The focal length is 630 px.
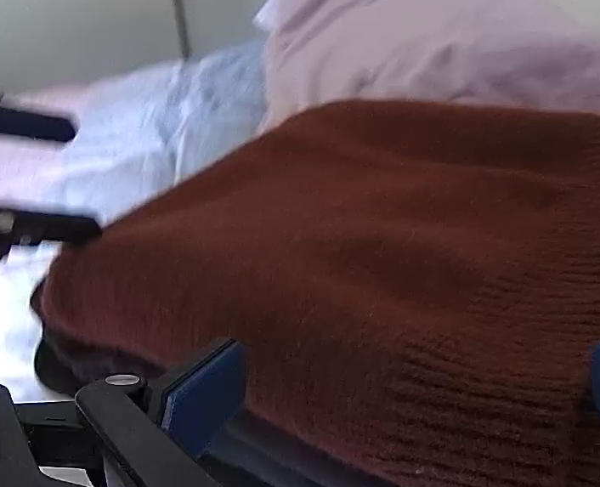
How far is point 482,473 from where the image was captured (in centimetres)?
14.2

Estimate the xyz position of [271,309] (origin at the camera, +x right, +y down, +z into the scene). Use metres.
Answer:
(-0.009, 0.020, 0.189)

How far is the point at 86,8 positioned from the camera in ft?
6.888

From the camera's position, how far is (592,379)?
133 mm

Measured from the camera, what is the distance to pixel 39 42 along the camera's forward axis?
214.7cm

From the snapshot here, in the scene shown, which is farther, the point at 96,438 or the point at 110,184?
the point at 110,184

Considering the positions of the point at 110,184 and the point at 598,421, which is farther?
the point at 110,184

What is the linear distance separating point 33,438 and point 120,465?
0.022 m

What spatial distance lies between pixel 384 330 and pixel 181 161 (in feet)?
2.935

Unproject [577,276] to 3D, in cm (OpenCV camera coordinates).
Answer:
(8.4, 1.1, 18.0)

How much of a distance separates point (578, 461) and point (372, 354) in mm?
60

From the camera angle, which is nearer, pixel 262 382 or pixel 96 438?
pixel 96 438

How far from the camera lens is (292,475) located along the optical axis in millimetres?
183

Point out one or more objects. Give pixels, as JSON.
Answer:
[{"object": "pink pillow", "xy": [433, 28]}]

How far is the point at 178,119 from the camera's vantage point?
1.139 metres

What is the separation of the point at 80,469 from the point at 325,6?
3.308ft

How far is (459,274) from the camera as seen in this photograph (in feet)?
0.618

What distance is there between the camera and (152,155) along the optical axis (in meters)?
1.059
